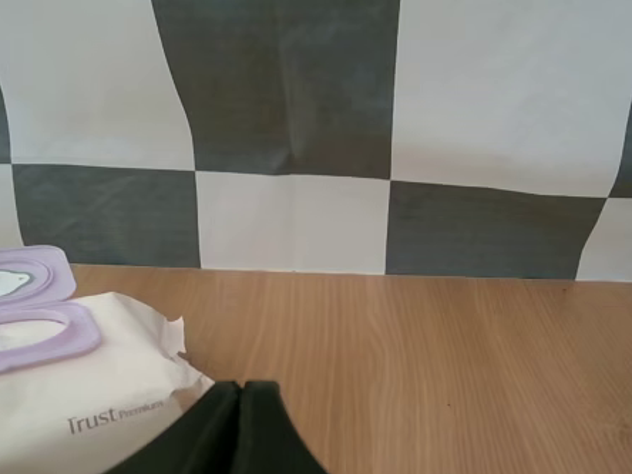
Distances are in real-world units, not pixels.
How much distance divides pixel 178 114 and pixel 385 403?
25.3cm

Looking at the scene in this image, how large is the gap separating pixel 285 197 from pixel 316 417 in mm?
185

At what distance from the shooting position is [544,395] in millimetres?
341

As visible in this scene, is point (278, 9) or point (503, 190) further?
point (503, 190)

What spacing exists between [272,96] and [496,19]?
154mm

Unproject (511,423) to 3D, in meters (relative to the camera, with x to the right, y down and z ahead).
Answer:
(0.115, 0.110, 0.323)

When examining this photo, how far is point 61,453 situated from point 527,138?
1.113ft

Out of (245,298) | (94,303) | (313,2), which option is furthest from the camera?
(245,298)

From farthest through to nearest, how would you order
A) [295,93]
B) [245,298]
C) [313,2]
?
[245,298] → [295,93] → [313,2]

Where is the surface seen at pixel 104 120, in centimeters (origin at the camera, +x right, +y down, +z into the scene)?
(-16.3, -9.0, 42.3)

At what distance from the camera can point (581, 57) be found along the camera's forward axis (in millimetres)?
357

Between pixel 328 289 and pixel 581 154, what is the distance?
21.0 centimetres

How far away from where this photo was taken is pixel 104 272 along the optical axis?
46.2 centimetres

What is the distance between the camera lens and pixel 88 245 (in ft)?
1.538

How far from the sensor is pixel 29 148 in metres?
0.440

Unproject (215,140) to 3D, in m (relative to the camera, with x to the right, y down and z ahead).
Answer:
(-0.077, -0.074, 0.422)

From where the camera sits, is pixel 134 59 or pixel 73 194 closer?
pixel 134 59

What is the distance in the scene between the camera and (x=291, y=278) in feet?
1.500

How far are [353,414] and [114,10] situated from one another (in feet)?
0.998

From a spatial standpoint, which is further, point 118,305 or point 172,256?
point 172,256

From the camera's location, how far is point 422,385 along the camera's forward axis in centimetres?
34.5

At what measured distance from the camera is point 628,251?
1.424 ft

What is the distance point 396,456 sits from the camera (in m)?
0.300
